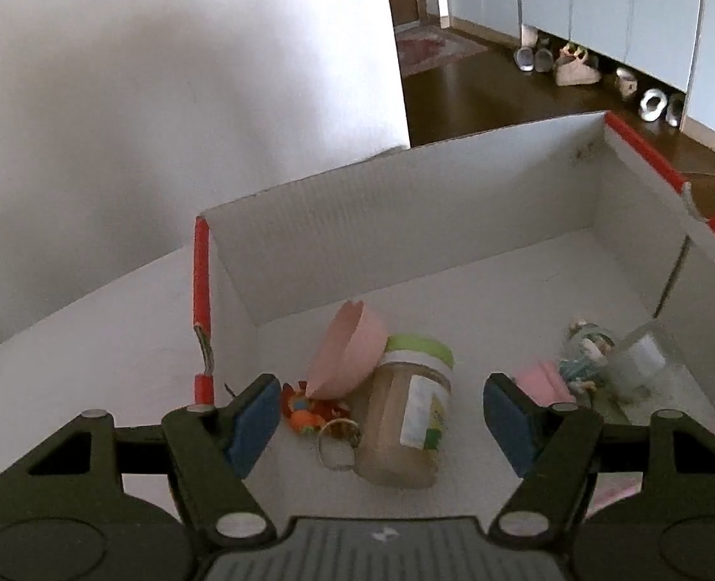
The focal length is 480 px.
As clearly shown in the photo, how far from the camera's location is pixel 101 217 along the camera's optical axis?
38.12 inches

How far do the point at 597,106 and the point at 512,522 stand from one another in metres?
2.090

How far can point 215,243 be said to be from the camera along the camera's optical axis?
10.75 inches

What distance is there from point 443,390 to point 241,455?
155 millimetres

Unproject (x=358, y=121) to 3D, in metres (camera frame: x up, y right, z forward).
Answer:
(0.420, 0.000, 1.149)

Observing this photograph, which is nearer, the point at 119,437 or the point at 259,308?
the point at 119,437

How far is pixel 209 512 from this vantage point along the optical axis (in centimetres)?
6.3

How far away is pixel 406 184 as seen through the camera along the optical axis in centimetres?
28.0

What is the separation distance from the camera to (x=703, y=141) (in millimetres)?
1439

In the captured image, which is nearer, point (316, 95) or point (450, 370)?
point (450, 370)

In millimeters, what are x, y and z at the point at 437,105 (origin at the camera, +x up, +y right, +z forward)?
(787, 336, 1918)

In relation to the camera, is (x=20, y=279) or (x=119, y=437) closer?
(x=119, y=437)

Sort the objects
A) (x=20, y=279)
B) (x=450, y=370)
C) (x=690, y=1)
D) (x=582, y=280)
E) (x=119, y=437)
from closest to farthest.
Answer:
(x=119, y=437) → (x=450, y=370) → (x=582, y=280) → (x=20, y=279) → (x=690, y=1)

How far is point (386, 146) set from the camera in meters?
1.241

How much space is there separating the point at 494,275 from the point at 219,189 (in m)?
0.893

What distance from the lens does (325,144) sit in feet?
3.760

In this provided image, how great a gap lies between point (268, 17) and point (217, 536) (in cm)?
102.2

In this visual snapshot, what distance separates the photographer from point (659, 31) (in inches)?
53.12

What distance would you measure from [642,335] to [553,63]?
215.3 centimetres

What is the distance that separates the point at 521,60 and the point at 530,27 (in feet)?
0.665

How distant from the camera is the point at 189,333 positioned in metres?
0.348

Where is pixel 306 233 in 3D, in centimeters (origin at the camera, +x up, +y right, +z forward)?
(3.4, -3.1, 28.8)

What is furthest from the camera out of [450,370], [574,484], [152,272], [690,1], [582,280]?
[690,1]
